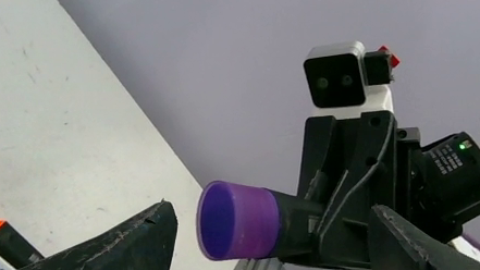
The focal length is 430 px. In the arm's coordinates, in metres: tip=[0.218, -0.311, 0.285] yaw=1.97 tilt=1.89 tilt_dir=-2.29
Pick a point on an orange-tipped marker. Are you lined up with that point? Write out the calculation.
Orange-tipped marker: pixel (5, 242)
Where the gripper would land if lowered straight down: (258, 220)
Gap right in the picture ≈ -0.050 m
Gap up in the picture ≈ 0.172 m (measured parallel to the ground, though from here the point appears below the landing spot)
Picture right, in the arm's axes = (cos(yaw), sin(yaw)) = (cos(1.97), sin(1.97)) = (-0.389, 0.921)
Picture up, in the arm's axes = (-sin(yaw), cos(yaw)) = (-0.921, -0.389)
Move = gap right · picture right + gap up · picture up = -0.050 · (-0.389, 0.921) + 0.172 · (-0.921, -0.389) = (-0.139, -0.113) m
Goal = tip + move = (0.218, -0.311) + (-0.139, -0.113) = (0.079, -0.424) m
Length of the move = √((-0.139)² + (-0.113)²) = 0.179 m
Lined up (within 0.02 m)? 0.179 ≥ 0.02, so no
